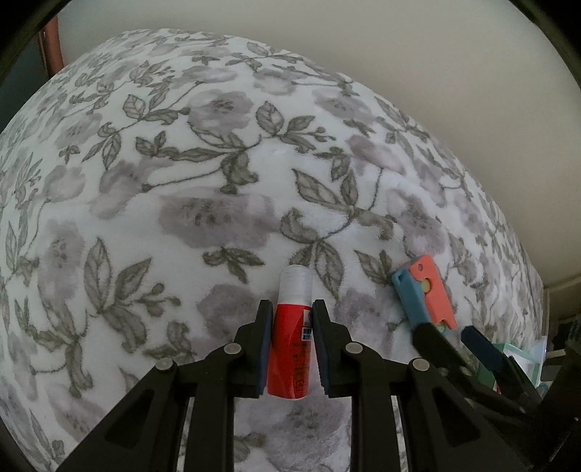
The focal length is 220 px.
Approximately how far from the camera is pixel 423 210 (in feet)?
0.61

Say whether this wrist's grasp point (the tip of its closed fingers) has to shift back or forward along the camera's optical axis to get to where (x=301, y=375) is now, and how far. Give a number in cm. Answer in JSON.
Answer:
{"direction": "back", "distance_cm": 3.4}

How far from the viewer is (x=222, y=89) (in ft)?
0.59

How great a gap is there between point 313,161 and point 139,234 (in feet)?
0.46

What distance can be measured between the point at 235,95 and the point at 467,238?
0.978 ft

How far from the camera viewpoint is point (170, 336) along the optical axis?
0.358 feet

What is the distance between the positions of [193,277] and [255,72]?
9.41 inches

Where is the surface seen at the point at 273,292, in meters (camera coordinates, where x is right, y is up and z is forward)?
(-0.010, -0.026, 0.133)

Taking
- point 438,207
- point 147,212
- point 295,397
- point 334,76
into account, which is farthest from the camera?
point 334,76

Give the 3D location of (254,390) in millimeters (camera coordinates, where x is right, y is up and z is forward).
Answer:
(-12, -47, 63)

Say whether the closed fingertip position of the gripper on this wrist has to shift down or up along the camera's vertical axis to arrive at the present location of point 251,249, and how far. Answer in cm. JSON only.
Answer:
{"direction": "up", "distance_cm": 3.5}

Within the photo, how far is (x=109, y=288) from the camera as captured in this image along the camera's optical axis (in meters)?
0.10

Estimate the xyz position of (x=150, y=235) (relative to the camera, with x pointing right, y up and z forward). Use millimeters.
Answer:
(-88, 9, 121)

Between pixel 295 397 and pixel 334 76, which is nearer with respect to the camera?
pixel 295 397

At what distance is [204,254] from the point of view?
128mm

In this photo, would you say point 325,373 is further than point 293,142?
No

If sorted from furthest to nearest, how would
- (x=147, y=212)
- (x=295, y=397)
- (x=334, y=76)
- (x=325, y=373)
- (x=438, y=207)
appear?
(x=334, y=76), (x=438, y=207), (x=147, y=212), (x=295, y=397), (x=325, y=373)

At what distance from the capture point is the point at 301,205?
0.15 m

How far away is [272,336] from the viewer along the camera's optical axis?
0.10m

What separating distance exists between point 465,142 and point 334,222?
0.31 meters

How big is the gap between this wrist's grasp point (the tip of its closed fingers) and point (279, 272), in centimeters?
2.3

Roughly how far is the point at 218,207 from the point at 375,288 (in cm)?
12.0

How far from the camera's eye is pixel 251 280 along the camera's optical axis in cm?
13.2

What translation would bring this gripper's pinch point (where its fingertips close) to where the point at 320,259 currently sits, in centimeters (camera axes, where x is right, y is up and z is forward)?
(2.1, 2.9, 1.5)

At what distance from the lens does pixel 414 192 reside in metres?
0.19

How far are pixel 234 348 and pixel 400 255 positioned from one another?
142 mm
